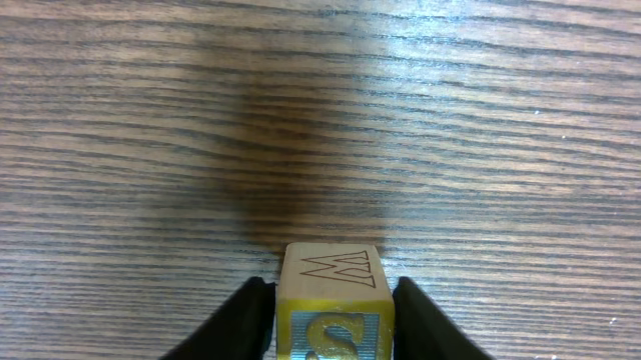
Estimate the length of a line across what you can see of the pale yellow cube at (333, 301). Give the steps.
True size ≈ 2.8 cm
Endpoints: (276, 301), (392, 301)
Size in the image = 392 - 276 = 116 px
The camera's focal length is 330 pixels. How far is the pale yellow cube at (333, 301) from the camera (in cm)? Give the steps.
Depth = focal length * true size / size in the image = 330 * 2.8 / 116 = 8.0 cm
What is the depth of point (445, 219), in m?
0.11
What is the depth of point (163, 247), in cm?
11.0
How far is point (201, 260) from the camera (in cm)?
11.1
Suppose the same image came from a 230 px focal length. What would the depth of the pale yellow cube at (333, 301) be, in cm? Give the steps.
Depth = focal length * true size / size in the image = 230 * 2.8 / 116 = 5.6 cm
